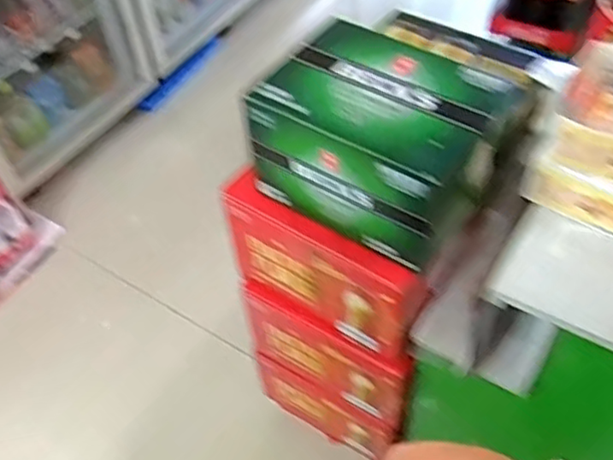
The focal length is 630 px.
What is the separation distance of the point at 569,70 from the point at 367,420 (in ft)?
2.227

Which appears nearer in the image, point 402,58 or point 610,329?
point 610,329

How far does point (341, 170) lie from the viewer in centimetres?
75.6

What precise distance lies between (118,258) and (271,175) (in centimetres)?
124.2

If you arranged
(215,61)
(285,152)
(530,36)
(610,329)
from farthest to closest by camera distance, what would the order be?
(215,61)
(530,36)
(285,152)
(610,329)

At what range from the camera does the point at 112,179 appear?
2.052m

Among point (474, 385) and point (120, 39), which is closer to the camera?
point (474, 385)

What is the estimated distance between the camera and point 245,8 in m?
2.405

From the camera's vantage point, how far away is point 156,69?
209.9cm

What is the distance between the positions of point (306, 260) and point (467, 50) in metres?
0.435

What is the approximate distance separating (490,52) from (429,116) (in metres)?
0.335

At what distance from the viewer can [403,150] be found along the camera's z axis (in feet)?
2.307

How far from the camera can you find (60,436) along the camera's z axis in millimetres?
1466

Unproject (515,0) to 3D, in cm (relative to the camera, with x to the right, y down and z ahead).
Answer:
(58.8, -64.4, 178.0)

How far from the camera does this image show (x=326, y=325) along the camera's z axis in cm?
99.9

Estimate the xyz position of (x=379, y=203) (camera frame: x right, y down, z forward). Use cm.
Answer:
(8.7, -3.2, 75.7)

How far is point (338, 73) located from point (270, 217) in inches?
8.63

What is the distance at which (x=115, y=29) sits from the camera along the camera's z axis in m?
1.926

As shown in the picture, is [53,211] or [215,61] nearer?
[53,211]

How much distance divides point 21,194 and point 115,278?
14.26 inches

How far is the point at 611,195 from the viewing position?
0.710 metres

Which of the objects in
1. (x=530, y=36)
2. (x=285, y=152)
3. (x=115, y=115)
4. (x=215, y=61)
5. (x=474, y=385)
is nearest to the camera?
(x=285, y=152)

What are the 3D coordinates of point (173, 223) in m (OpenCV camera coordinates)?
(-0.450, -0.022, 2.141)
